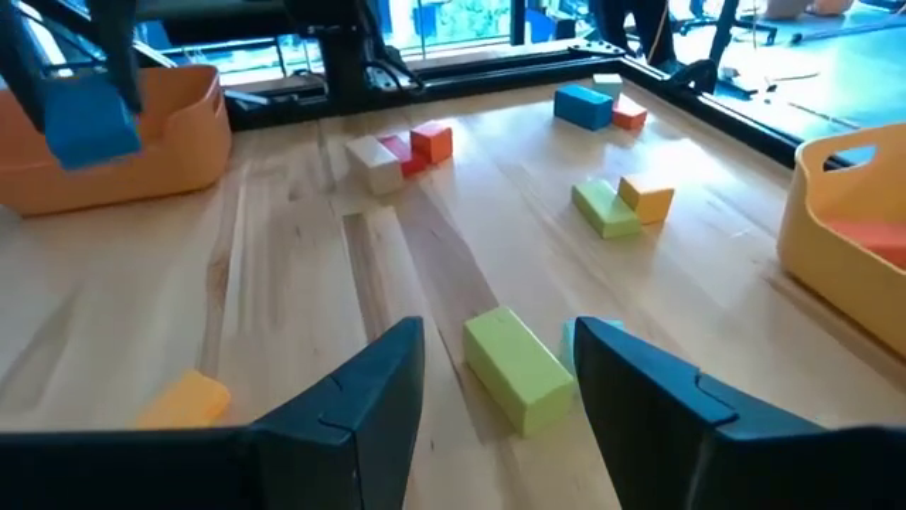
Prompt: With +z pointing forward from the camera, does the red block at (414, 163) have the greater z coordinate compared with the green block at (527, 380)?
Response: Yes.

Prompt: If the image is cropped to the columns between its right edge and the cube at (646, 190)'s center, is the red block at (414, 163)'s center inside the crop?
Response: No.

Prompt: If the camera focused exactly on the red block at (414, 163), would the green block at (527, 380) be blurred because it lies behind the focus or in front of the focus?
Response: In front of the focus.

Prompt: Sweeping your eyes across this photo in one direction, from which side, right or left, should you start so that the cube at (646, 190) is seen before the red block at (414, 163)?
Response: Right.

